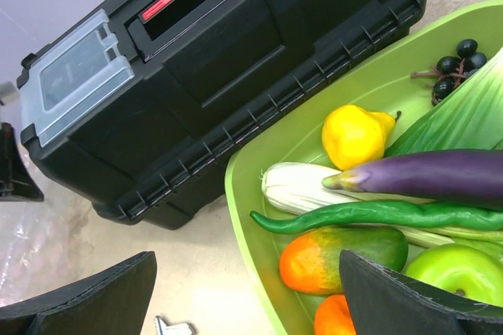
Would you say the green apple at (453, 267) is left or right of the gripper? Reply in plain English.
It's right for the green apple at (453, 267).
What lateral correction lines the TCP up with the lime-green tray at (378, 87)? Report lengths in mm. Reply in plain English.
My estimate is 152 mm right.
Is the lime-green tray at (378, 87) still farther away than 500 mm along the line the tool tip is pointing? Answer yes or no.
No
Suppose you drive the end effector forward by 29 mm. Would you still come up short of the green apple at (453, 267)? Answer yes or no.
Yes
